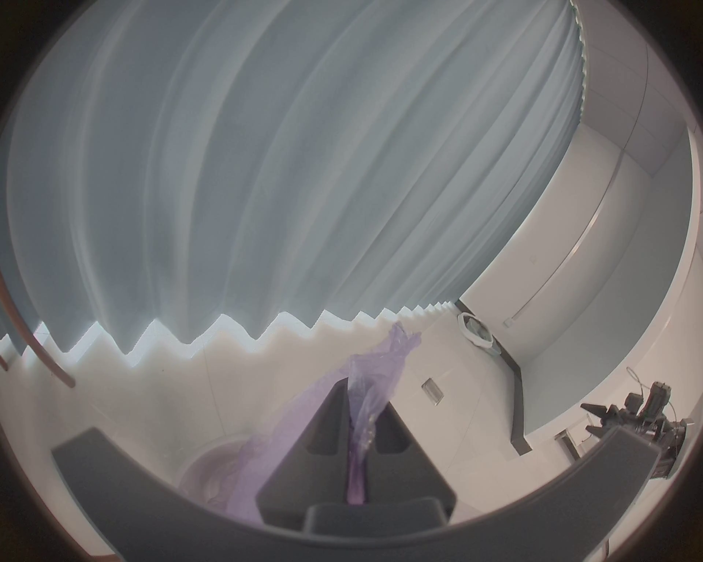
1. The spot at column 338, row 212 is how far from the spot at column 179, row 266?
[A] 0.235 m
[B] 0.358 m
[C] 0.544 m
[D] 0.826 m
[B] 0.358 m
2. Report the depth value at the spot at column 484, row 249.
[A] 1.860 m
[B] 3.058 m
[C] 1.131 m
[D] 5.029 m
[C] 1.131 m
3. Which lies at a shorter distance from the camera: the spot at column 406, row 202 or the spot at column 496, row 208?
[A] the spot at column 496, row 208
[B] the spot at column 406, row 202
[B] the spot at column 406, row 202
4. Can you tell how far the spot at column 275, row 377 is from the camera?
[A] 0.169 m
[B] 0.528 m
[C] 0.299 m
[B] 0.528 m
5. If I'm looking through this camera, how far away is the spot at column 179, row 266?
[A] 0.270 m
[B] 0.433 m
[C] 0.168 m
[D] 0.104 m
[A] 0.270 m
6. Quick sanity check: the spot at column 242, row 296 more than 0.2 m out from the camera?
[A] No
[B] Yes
[B] Yes
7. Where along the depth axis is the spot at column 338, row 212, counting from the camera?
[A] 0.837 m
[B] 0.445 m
[B] 0.445 m
